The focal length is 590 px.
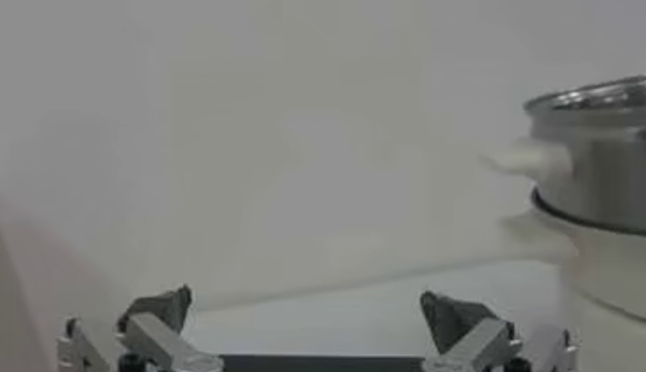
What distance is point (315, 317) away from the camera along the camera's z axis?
67.7 cm

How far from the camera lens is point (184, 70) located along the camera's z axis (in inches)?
27.74

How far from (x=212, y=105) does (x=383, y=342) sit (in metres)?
0.34

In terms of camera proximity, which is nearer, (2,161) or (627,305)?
(627,305)

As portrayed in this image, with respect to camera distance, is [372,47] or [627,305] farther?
[372,47]

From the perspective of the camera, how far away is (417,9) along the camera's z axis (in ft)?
2.31

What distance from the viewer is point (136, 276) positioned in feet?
2.47

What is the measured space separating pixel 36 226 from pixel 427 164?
1.662 ft

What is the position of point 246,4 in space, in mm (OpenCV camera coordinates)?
(-93, -219, 693)

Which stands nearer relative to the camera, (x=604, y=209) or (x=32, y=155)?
(x=604, y=209)

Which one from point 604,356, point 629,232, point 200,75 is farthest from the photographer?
point 200,75

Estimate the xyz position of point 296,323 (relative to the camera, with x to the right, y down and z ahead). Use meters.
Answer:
(-0.032, 0.154, 0.668)

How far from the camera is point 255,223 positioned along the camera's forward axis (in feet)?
2.45

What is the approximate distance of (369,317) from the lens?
0.66 meters

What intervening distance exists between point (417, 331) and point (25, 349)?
523 millimetres

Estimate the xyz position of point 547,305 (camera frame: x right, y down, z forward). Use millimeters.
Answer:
(229, 122, 623)

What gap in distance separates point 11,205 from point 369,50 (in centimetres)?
49.5

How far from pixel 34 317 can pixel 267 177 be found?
0.36 meters

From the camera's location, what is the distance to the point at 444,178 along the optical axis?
74.6cm

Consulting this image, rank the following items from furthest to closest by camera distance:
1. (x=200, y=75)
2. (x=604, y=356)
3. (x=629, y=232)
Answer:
(x=200, y=75)
(x=604, y=356)
(x=629, y=232)

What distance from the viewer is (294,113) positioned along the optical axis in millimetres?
721

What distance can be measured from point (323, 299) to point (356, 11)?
1.148 feet

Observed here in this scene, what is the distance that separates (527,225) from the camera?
44.7cm
